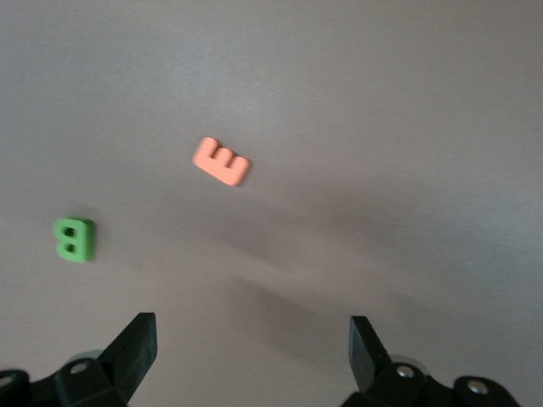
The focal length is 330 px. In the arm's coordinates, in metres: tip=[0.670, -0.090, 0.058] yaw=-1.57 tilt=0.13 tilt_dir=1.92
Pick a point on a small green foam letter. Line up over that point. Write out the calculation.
Small green foam letter: at (74, 232)
Going straight down, the gripper lands at: (270, 285)
Error right in the image ~ -0.144 m
Error up in the image ~ 0.035 m
Image right, in the arm's axes = (cos(yaw), sin(yaw)) = (cos(-1.57), sin(-1.57)) = (0.001, -1.000)
Image up, in the arm's axes = (-sin(yaw), cos(yaw)) = (1.000, 0.001)
Move = error right * image right + error up * image up = -0.144 * (0.001, -1.000) + 0.035 * (1.000, 0.001) = (0.035, 0.144) m
Target = tip + move = (0.670, -0.090) + (0.035, 0.144) = (0.705, 0.054) m
Length of the move = sqrt(0.035**2 + 0.144**2) = 0.148 m
Already lined up (within 0.02 m)? 0.148 >= 0.02, so no
